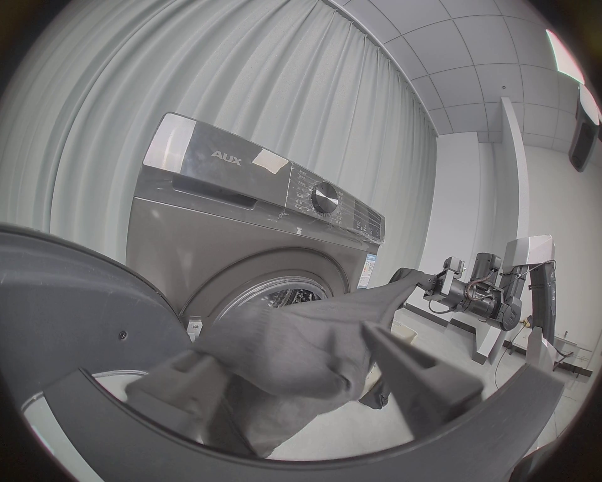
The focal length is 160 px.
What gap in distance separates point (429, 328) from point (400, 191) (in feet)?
5.592

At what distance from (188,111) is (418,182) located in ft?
7.323

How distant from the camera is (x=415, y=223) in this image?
1755 mm

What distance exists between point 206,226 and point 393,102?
6.721 feet

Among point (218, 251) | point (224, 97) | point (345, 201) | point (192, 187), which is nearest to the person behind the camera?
point (192, 187)

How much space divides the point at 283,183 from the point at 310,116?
0.841 meters

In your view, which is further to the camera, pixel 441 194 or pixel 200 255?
pixel 441 194

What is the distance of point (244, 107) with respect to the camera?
0.600 meters

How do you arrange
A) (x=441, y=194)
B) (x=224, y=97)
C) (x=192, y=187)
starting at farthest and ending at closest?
(x=441, y=194), (x=224, y=97), (x=192, y=187)

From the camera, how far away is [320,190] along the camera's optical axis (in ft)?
0.970

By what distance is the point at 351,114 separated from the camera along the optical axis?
3.173 feet

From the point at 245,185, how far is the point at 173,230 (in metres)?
0.118

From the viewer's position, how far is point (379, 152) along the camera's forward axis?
1.165 m

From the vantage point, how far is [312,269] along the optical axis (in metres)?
0.354

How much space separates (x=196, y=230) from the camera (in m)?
0.201

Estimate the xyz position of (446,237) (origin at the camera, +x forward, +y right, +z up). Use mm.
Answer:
(1835, 2057, 31)

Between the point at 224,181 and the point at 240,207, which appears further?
the point at 240,207

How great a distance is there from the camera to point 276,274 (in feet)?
0.997

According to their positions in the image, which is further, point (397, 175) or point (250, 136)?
point (397, 175)

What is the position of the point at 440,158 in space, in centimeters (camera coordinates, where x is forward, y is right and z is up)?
(196.0, 226.7, 131.3)

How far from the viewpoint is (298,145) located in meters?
0.814

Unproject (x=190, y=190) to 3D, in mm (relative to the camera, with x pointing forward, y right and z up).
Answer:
(186, -148, 66)

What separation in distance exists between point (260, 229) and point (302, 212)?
79 millimetres
